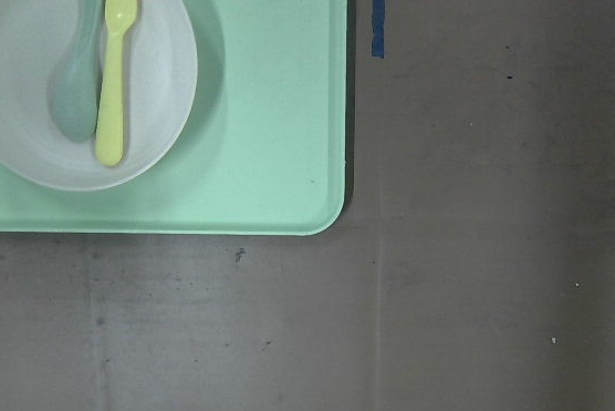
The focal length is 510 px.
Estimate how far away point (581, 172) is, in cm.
42.7
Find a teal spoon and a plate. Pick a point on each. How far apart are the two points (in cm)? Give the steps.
Teal spoon: at (74, 102), depth ≈ 41.5 cm
Plate: at (34, 30), depth ≈ 40.9 cm
Difference across the image ≈ 6.3 cm
Depth difference = 41.5 - 40.9 = 0.6 cm
Straight-line distance = √(difference across the image² + depth difference²) = √(6.3² + 0.6²) = 6.3 cm
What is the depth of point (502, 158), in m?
0.426
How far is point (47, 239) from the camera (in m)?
0.437
